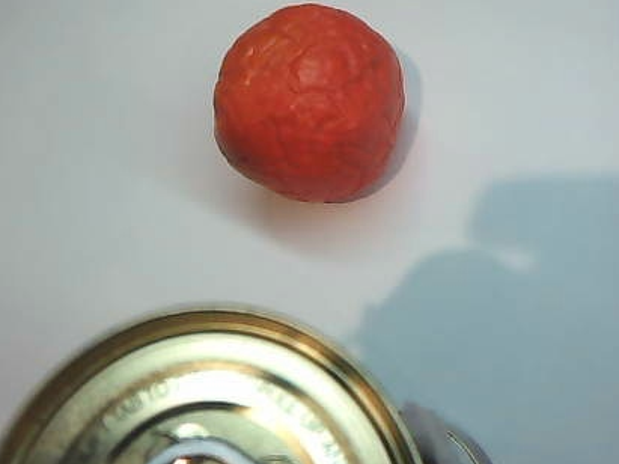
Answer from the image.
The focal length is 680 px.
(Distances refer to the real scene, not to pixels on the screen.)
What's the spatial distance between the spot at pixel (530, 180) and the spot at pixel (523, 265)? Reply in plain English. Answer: They're about 3.3 centimetres apart.
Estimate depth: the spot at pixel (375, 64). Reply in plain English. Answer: I'd estimate 23.5 centimetres.
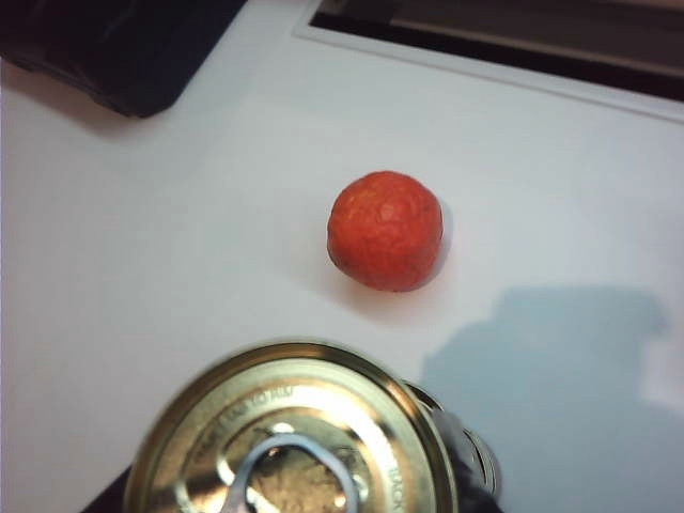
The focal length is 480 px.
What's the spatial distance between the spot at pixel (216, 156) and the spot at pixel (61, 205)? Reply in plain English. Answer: They're about 19.1 centimetres apart.
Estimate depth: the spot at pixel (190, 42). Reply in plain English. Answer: I'd estimate 47.7 centimetres.
